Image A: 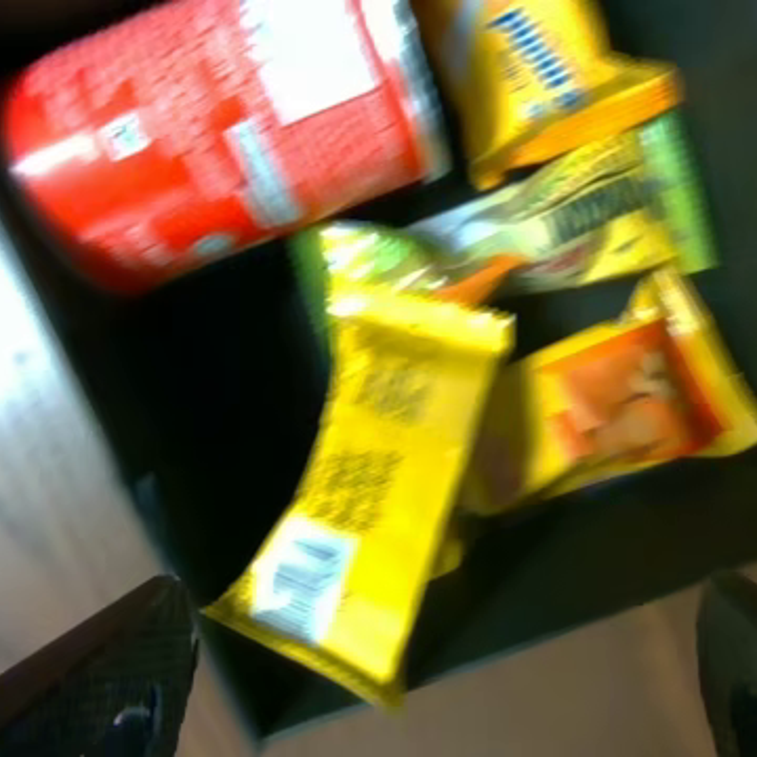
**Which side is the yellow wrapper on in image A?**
Right.

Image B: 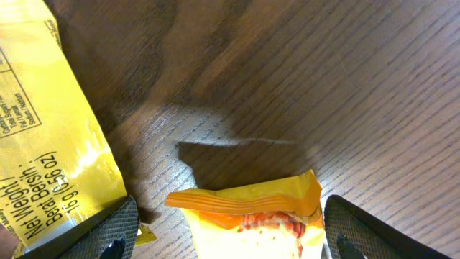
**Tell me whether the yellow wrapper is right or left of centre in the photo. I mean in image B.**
Left.

